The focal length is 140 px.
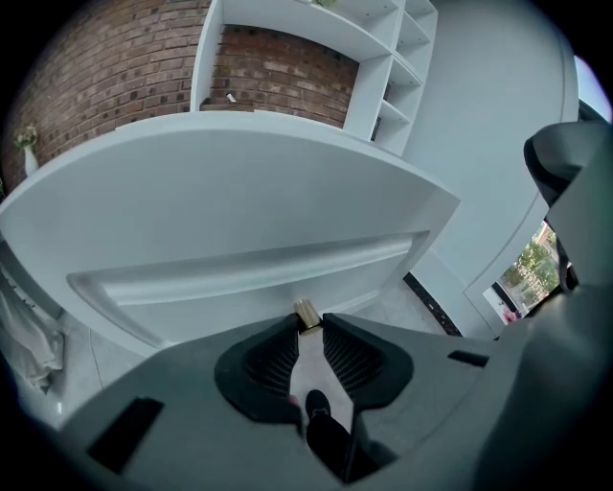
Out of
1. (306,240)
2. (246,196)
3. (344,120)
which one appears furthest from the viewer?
(344,120)

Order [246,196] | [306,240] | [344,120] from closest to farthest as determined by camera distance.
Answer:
[246,196] → [306,240] → [344,120]

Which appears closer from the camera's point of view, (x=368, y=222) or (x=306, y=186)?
(x=306, y=186)

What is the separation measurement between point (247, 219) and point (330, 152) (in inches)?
2.03

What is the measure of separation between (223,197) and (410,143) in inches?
52.03

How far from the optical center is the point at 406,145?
0.851 meters

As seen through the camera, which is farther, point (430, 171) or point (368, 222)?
point (430, 171)

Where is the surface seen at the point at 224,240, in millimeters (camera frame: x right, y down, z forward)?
(-42, -2, 67)

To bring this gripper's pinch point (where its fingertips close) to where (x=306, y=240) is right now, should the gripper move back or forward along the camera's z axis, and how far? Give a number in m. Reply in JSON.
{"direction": "back", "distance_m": 0.022}

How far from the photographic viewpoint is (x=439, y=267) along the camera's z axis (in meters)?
0.839

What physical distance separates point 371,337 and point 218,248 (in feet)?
0.293

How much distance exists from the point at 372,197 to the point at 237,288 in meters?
0.106

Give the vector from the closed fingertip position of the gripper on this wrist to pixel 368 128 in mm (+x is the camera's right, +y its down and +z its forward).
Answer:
(276, -605, 438)

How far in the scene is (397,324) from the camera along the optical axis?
0.761m

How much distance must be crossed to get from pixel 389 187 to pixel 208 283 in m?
0.134

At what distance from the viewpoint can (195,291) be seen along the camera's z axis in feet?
0.254

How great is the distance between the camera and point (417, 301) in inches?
36.57

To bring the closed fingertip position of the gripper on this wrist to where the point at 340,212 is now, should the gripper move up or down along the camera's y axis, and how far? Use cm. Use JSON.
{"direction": "up", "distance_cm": 7.3}

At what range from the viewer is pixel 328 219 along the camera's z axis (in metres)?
0.084

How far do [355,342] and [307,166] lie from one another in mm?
92

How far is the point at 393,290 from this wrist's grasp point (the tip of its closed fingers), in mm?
1110

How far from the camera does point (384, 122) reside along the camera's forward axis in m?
0.696

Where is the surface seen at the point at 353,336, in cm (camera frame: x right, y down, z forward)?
(2.4, 4.9, 6.8)

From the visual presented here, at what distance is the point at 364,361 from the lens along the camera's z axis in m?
0.059

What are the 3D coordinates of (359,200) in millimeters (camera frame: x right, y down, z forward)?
(32, -27, 85)

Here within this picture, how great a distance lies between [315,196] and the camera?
0.240 ft
